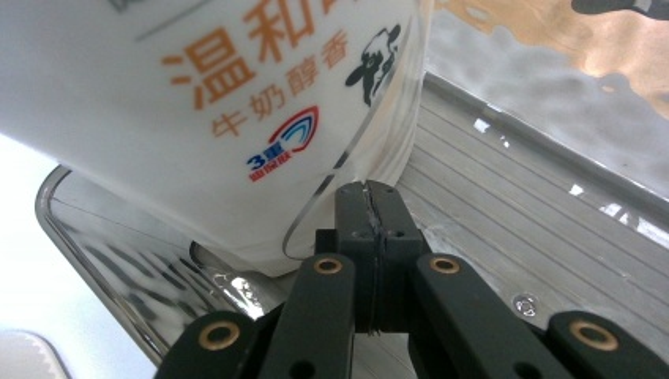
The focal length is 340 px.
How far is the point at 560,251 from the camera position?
0.141m

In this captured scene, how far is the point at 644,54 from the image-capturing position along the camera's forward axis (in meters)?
0.106

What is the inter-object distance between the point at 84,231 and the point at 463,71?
0.166 metres

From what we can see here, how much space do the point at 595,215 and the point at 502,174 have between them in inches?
1.58

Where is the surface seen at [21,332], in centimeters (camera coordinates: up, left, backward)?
(-6.5, 14.2, -15.6)

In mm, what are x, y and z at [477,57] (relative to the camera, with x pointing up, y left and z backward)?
(59, -64, -153)

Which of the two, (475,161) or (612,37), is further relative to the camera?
(475,161)

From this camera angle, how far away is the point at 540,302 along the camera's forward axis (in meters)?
0.135

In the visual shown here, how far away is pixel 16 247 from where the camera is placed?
172 mm

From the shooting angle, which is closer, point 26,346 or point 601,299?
point 601,299

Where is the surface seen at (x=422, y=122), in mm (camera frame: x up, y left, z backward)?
(33, -44, -170)

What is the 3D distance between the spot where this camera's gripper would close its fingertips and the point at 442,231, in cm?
5.5

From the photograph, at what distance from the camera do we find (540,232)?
144 millimetres

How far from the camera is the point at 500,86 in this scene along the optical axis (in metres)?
0.156

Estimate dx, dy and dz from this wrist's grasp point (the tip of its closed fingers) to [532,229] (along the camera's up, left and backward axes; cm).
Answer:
(-1.1, -7.6, -3.3)

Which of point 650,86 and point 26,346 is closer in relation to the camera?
point 650,86

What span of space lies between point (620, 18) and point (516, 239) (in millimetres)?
84

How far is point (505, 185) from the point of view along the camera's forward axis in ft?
0.503

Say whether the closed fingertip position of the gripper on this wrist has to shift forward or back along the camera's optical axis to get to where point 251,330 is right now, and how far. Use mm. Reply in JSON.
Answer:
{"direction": "back", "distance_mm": 55}

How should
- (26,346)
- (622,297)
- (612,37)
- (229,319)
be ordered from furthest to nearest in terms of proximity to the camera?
(26,346)
(622,297)
(612,37)
(229,319)

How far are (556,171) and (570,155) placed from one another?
1.1cm

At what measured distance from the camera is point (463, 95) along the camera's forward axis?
6.78 inches

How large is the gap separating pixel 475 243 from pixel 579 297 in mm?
43

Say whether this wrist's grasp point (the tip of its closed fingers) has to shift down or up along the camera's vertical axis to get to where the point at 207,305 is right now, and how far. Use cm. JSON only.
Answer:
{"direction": "down", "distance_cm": 4.4}

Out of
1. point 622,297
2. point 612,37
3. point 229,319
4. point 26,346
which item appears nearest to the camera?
point 229,319

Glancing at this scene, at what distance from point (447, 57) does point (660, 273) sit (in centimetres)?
12.6

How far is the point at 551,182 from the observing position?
0.496 ft
